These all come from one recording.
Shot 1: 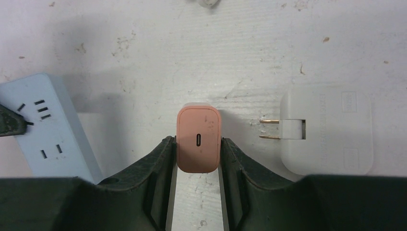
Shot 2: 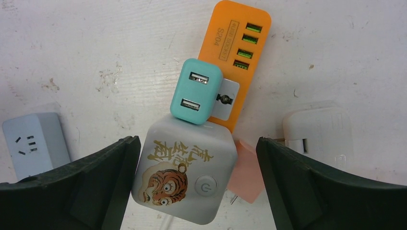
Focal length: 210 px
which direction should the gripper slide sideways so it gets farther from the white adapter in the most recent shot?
Left
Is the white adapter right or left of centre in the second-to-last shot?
Left
